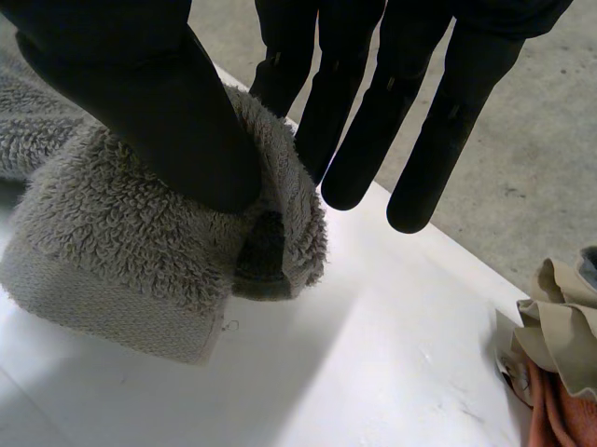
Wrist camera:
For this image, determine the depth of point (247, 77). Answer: Around 0.648 meters
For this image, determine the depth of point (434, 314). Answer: Around 0.294 meters
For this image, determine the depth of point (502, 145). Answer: Around 0.515 meters
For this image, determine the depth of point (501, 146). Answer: Around 0.516 meters
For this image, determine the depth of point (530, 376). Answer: Around 0.274 meters
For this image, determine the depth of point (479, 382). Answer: Around 0.248 meters
